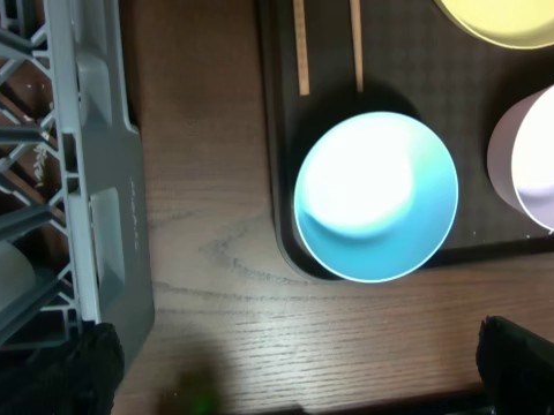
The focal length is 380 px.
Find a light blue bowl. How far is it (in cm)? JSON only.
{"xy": [376, 257], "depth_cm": 28.9}
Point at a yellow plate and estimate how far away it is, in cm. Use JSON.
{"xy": [515, 23], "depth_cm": 30.0}
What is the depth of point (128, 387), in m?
0.31
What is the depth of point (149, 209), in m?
0.28
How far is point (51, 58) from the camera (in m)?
0.17
